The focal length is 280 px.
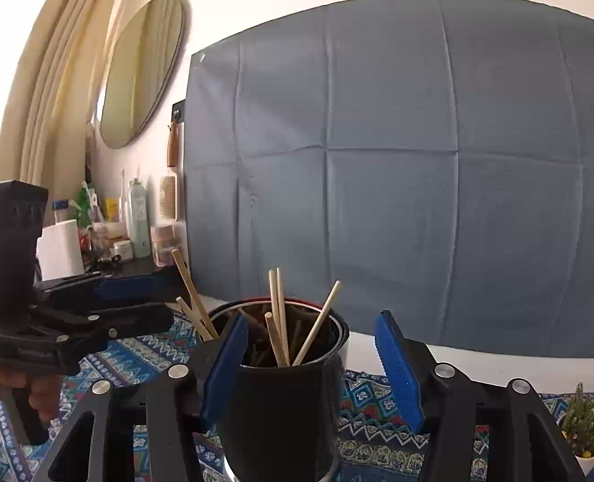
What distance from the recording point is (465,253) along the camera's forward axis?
1.149 ft

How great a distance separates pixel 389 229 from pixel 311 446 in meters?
0.324

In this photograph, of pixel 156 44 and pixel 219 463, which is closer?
pixel 219 463

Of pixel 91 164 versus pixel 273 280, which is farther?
pixel 91 164

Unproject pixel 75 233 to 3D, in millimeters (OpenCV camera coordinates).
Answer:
(-497, -20, 475)

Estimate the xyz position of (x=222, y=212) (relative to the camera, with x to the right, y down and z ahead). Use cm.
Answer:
(-15.9, -6.2, 57.9)

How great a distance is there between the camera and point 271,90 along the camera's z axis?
47.1 centimetres

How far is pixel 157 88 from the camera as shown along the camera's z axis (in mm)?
632

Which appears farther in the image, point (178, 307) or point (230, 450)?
point (178, 307)

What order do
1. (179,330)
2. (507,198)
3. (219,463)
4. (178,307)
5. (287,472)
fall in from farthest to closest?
(178,307) > (179,330) > (507,198) > (219,463) > (287,472)

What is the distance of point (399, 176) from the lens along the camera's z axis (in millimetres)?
385

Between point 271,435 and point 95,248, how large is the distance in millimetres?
871

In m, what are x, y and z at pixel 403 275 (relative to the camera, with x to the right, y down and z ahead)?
(0.164, 0.052, 0.406)

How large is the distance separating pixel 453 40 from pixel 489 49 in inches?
2.38

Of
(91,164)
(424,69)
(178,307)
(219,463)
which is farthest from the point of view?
(91,164)

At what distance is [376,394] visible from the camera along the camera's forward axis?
12.18 inches

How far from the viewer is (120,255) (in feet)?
2.188

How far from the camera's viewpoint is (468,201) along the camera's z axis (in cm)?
33.8

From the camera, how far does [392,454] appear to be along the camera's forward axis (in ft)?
0.689

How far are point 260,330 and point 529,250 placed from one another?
1.238 feet

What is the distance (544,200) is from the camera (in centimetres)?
27.5

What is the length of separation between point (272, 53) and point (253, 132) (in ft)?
0.558
